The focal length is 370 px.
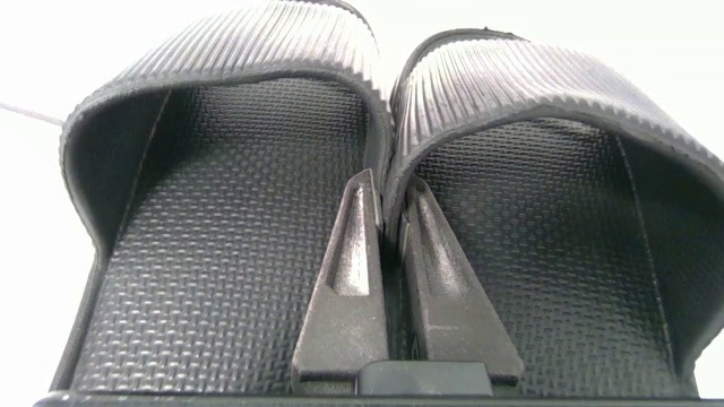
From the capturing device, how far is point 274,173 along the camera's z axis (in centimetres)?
14.8

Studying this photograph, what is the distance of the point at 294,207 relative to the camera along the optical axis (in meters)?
0.140

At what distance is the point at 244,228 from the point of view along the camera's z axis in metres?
0.143

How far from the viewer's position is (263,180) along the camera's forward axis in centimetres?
15.0

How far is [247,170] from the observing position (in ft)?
0.496

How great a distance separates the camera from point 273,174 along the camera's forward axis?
149 mm

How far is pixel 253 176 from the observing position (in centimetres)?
15.1

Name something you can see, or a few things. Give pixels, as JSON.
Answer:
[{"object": "slippers", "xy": [226, 226]}]

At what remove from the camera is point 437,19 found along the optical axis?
0.413 metres
